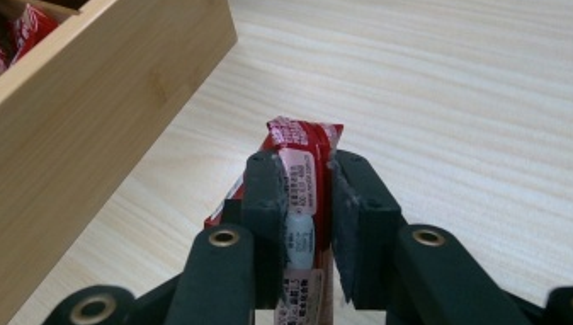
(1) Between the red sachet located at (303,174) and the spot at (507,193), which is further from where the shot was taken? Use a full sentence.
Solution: Of the spot at (507,193) and the red sachet located at (303,174), the more remote from the camera is the spot at (507,193).
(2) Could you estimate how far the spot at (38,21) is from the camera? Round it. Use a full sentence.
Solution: The estimated depth of the spot at (38,21) from the camera is 14 centimeters.
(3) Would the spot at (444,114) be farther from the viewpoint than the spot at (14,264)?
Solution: yes
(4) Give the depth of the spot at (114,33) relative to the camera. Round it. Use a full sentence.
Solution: The camera sees the spot at (114,33) at a depth of 15 centimeters.
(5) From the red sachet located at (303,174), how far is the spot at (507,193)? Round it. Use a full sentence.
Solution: The segment joining the red sachet located at (303,174) and the spot at (507,193) has a length of 12 centimeters.
